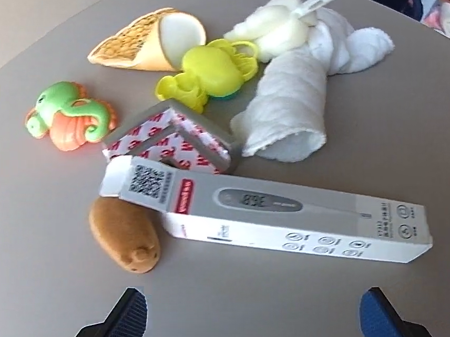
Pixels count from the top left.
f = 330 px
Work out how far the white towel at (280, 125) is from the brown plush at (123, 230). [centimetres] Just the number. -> 9.6
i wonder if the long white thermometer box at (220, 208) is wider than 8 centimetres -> no
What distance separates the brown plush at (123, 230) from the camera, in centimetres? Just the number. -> 14.5
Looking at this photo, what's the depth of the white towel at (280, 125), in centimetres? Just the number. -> 16.7
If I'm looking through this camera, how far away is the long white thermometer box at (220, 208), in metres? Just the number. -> 0.161
